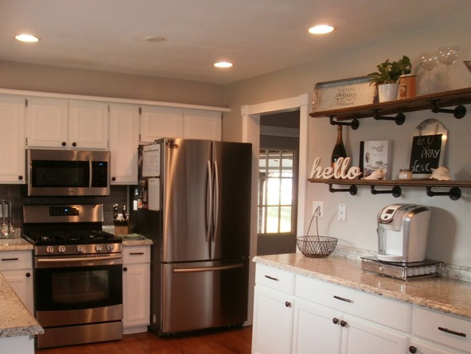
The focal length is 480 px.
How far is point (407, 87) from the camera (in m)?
2.93
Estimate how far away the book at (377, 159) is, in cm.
322.2
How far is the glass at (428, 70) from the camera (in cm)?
275.6
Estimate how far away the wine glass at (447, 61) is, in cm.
274.1
